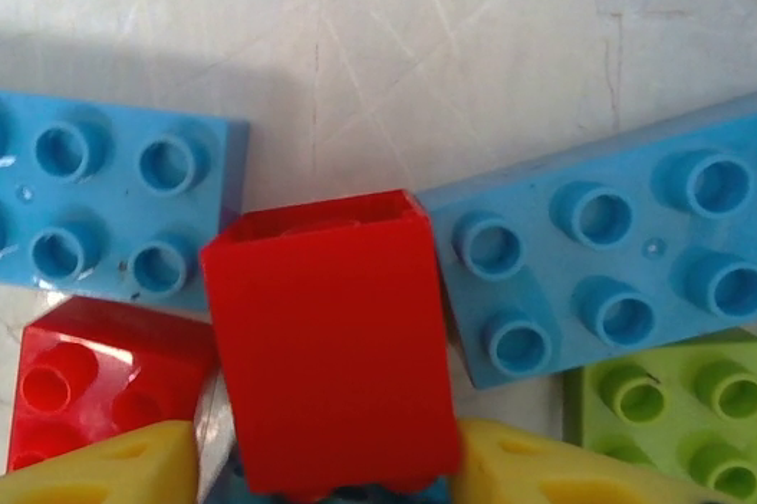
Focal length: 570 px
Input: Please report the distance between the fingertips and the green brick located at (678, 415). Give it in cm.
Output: roughly 6.5 centimeters
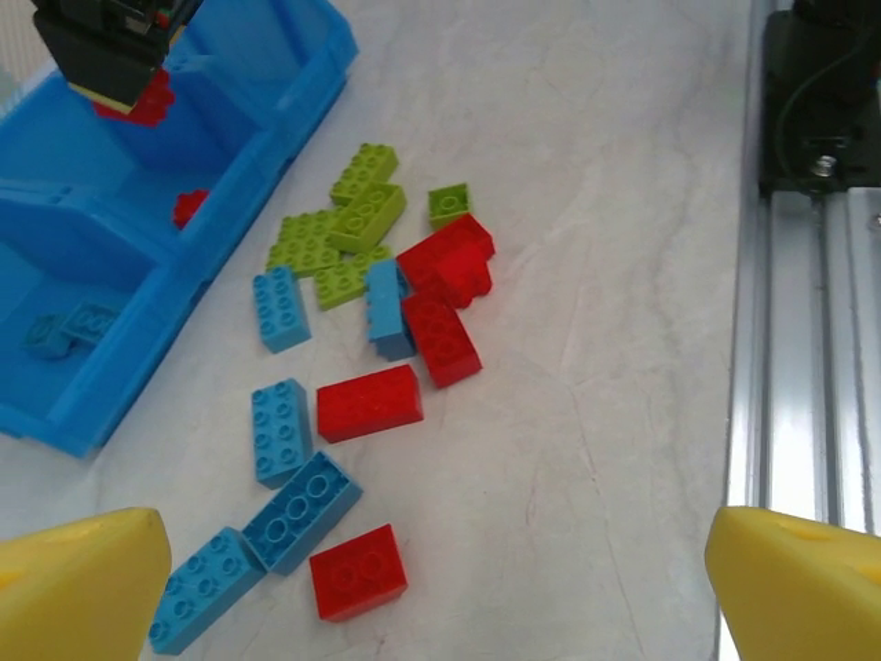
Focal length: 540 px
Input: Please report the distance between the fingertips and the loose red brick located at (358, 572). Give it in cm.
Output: roughly 20.7 centimeters
